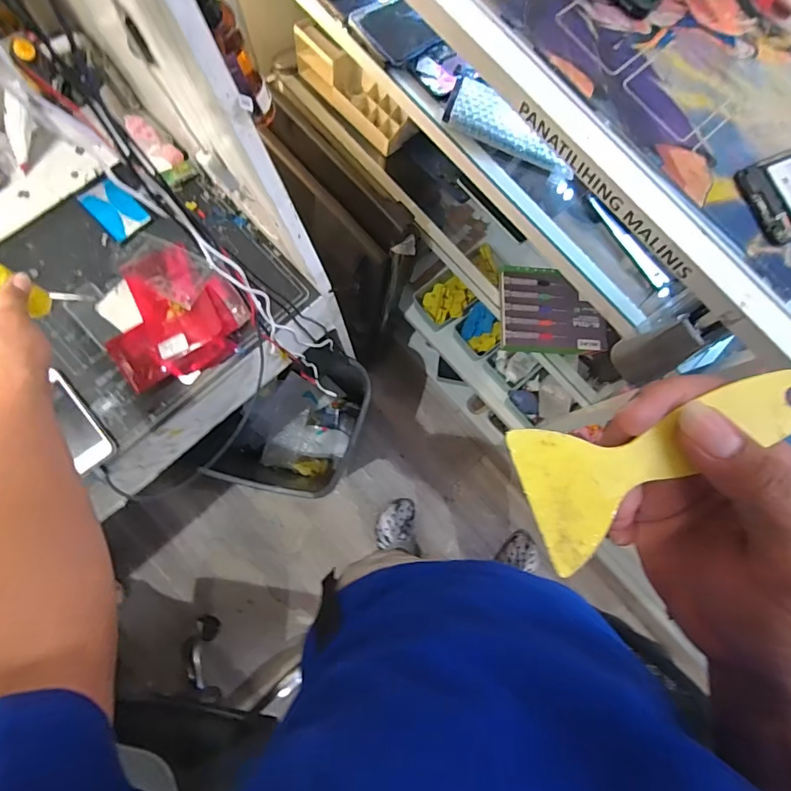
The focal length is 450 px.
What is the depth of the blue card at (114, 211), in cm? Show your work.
Edge pixels: (94, 186), (135, 233)
True size ≈ 8.4 cm
Size in pixels = √((135 - 94)² + (233 - 186)²) = 62 px
Distance from the camera = focal length × true size / size in pixels = 450 × 8.4 / 62 = 61.0 cm
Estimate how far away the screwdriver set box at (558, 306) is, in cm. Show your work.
Edge pixels: (501, 322), (606, 322)
True size ≈ 18.6 cm
Size in pixels = 606 - 501 = 105 px
Distance from the camera = focal length × true size / size in pixels = 450 × 18.6 / 105 = 79.7 cm
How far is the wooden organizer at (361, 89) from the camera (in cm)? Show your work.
Edge pixels: (293, 29), (407, 139)
True size ≈ 28.3 cm
Size in pixels = √((407 - 293)² + (139 - 29)²) = 158 px
Distance from the camera = focal length × true size / size in pixels = 450 × 28.3 / 158 = 80.6 cm
